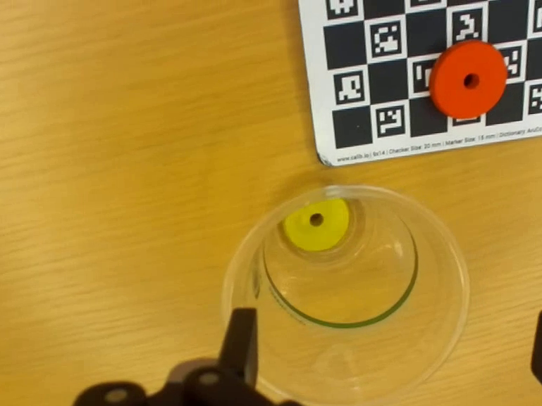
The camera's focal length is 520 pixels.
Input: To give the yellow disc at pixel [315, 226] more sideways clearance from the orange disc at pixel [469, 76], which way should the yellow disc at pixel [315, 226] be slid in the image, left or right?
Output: Left.
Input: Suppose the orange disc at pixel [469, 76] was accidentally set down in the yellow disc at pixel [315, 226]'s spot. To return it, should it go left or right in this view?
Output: Right.
